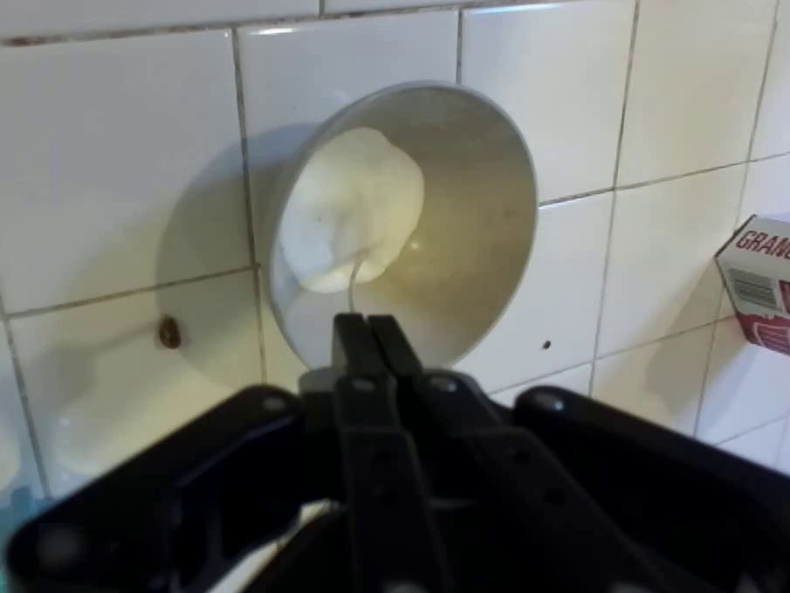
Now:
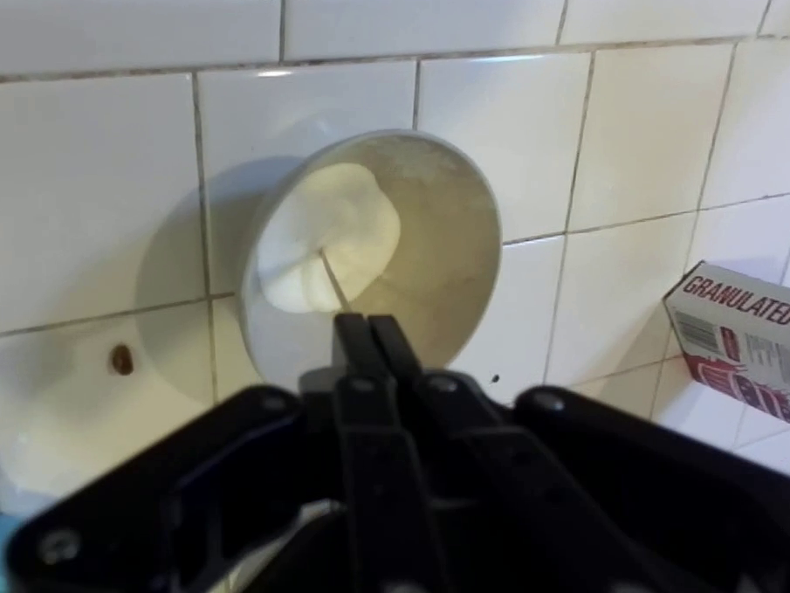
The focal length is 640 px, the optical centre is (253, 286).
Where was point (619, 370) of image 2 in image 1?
[671, 333]
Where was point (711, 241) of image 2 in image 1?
[763, 194]
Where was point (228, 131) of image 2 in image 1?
[269, 90]
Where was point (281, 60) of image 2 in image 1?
[322, 13]
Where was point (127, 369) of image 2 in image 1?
[176, 343]
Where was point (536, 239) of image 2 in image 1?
[583, 197]
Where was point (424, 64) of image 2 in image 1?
[466, 13]
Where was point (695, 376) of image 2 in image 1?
[749, 337]
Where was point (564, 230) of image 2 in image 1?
[612, 186]
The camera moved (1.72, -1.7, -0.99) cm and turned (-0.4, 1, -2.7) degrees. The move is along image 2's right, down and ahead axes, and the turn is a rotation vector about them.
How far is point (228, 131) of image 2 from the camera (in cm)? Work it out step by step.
Same point in image 1: (269, 90)
Lens distortion: small
With the camera's turn undone = (269, 90) rotated by (0.4, -1, 2.7) degrees = (267, 86)
Parallax in y = 86 − 131 = -45 px
Pixels from centre = 86 − 286 = -200 px
Depth = (focal length × move down − pixels from centre × move ahead) / parallax = (640 × (-1.7) − (-200) × (-0.99)) / (-45) = (-1088 − 198) / (-45) = -1286 / (-45) = 28.6 cm
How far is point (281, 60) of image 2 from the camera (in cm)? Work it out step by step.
Same point in image 1: (322, 13)
Lens distortion: small
With the camera's turn undone = (322, 13) rotated by (0.4, -1, 2.7) degrees = (324, 12)
Parallax in y = 12 − 60 = -48 px
Pixels from centre = 12 − 286 = -274 px
Depth = (focal length × move down − pixels from centre × move ahead) / parallax = (640 × (-1.7) − (-274) × (-0.99)) / (-48) = (-1088 − 271.26) / (-48) = -1359.26 / (-48) = 28.3 cm
